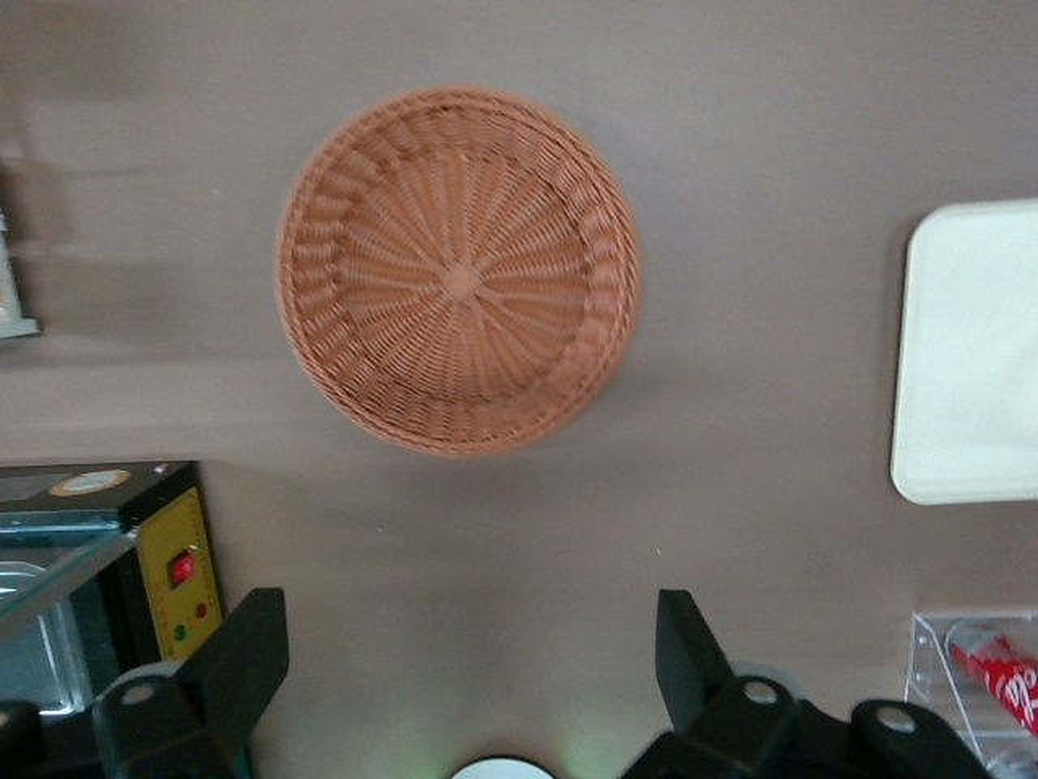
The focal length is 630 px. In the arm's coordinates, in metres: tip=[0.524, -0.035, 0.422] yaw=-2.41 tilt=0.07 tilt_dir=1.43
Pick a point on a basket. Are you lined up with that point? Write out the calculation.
Basket: at (459, 247)
Spot straight below the gripper: (532, 359)
Offset right in the image ≈ -0.063 m
Offset up in the image ≈ 0.099 m
Image right, in the arm's axes = (cos(yaw), sin(yaw)) = (cos(-2.41), sin(-2.41)) = (-0.744, -0.668)
Image up, in the arm's axes = (-sin(yaw), cos(yaw)) = (0.668, -0.744)
Move = offset right × image right + offset up × image up = -0.063 × (-0.744, -0.668) + 0.099 × (0.668, -0.744) = (0.113, -0.032) m
Goal = tip + move = (0.524, -0.035) + (0.113, -0.032) = (0.637, -0.067) m
Distance to move = √(0.113² + (-0.032)²) = 0.117 m
Lined up (within 0.02 m)? 0.117 ≥ 0.02, so no
